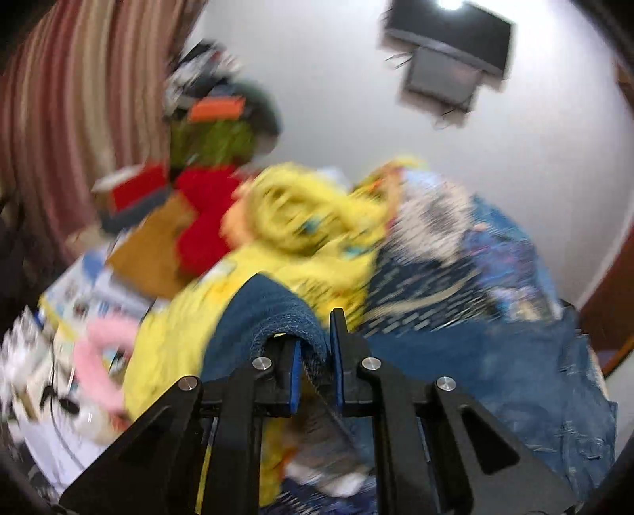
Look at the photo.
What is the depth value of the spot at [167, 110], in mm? 1005 millimetres
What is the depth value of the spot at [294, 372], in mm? 76 millimetres
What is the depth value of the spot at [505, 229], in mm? 577 millimetres
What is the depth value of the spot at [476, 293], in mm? 334 millimetres
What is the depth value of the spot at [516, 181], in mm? 1093 millimetres
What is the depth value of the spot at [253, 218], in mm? 369 millimetres
